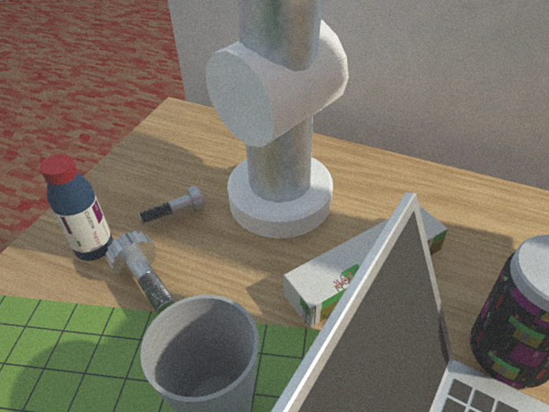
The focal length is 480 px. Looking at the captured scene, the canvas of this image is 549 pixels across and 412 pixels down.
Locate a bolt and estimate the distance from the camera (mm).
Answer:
[175,206], 559 mm

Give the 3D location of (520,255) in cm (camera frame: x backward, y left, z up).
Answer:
(-36.0, -18.7, -3.8)

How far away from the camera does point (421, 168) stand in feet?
2.050

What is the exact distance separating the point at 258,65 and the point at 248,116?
53 millimetres

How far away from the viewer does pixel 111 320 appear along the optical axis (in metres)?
0.477

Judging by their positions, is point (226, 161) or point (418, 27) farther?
point (226, 161)

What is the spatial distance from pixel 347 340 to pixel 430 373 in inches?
5.92

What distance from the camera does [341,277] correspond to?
1.515 feet

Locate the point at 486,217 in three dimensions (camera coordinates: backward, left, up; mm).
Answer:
(-560, -249, -14)

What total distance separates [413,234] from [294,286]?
0.158 meters

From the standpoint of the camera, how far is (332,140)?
67.1 cm

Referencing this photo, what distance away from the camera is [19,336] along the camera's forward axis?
1.535 feet

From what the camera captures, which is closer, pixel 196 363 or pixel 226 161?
pixel 196 363

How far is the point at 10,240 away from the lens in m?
1.818

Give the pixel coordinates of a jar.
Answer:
[539,310]

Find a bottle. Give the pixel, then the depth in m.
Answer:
(76, 207), 0.478 m

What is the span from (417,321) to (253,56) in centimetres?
25.2

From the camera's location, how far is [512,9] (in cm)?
52.6

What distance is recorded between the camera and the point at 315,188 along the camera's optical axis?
55.3cm

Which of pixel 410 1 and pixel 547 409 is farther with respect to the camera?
pixel 410 1
